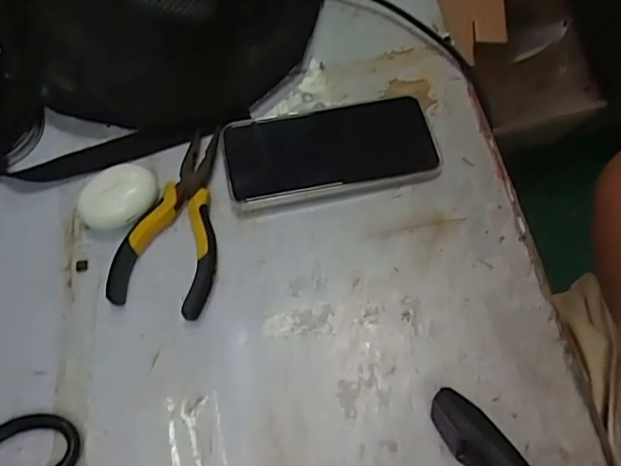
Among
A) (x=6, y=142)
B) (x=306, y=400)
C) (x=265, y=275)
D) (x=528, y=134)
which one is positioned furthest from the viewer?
(x=528, y=134)

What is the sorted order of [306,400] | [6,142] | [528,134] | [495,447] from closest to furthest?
[495,447], [306,400], [6,142], [528,134]

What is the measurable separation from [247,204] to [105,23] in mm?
176

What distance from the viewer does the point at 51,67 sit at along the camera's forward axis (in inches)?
18.86

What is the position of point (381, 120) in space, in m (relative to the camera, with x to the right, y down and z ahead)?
(0.059, -0.094, 0.474)

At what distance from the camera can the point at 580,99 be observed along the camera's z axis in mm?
1362

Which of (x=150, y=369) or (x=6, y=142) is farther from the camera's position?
(x=6, y=142)

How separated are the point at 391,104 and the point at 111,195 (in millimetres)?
233

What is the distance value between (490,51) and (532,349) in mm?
981

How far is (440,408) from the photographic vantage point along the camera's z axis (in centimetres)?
33.6

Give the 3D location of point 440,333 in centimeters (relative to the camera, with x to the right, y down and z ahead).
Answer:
(8.8, 6.8, 38.6)

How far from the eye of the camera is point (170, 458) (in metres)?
0.355

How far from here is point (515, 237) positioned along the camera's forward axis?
1.377ft

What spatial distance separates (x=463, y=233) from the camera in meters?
0.421

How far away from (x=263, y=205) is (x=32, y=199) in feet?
0.596

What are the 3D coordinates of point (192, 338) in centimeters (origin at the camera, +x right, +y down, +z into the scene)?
(-8.0, 7.1, 38.6)

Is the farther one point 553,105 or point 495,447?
point 553,105

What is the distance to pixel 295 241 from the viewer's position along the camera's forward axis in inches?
16.76

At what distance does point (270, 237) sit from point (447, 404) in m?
0.175

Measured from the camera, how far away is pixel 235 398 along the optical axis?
1.205 ft

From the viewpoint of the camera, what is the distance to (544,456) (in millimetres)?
349

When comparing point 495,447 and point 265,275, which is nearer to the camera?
point 495,447

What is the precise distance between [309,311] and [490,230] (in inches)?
5.79
